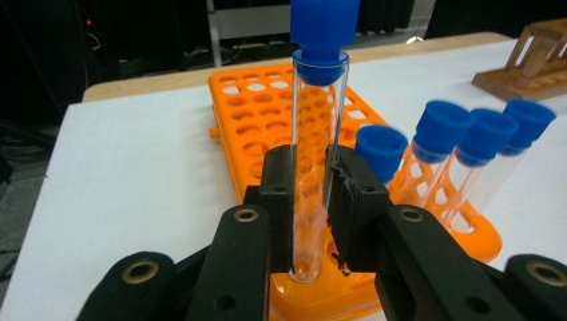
- Next: overall length of the blue cap near (445, 121). No need to be exact. Answer in a sentence.
- In real life, the blue cap near (445, 121) is about 0.02 metres long.
- From the camera, how far is the blue cap near (445, 121)? No need to be exact. Answer in a sentence.
- The camera sees the blue cap near (445, 121) at a depth of 0.09 metres.
